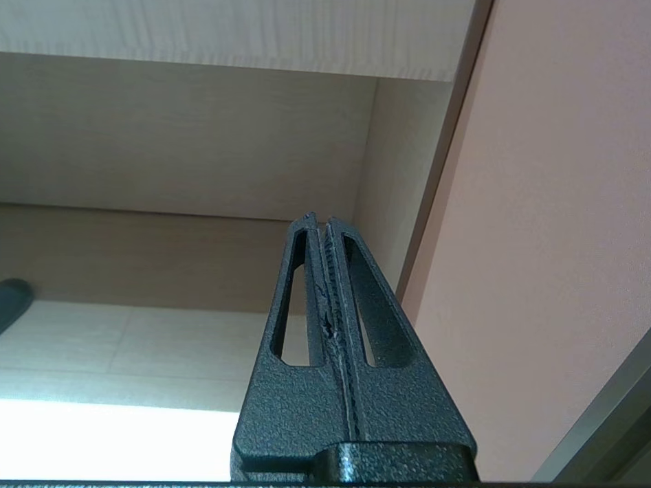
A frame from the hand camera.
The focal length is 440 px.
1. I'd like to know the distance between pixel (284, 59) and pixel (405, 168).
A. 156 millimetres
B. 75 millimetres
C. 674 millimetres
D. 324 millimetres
D
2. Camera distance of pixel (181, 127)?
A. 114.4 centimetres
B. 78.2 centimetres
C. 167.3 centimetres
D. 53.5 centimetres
A
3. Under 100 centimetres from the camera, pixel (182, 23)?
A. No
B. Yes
B
